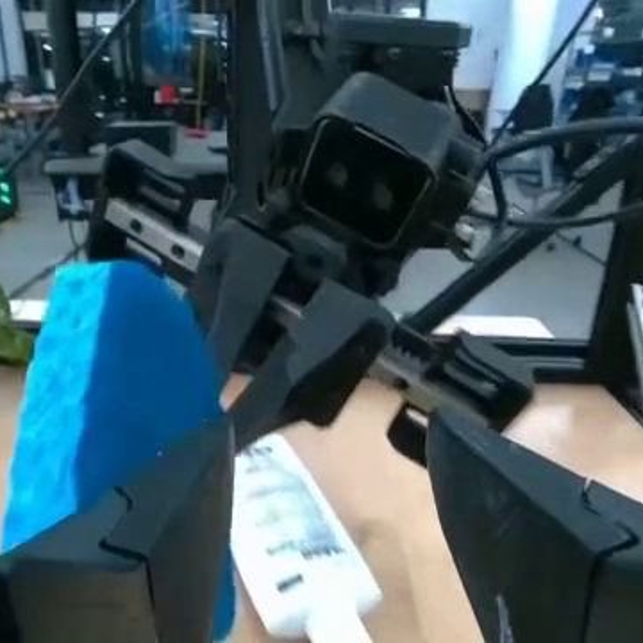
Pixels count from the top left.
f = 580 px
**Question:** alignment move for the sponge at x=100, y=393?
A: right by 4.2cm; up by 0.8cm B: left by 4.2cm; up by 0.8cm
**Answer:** B

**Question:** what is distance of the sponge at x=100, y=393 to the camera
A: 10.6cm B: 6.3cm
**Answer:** A

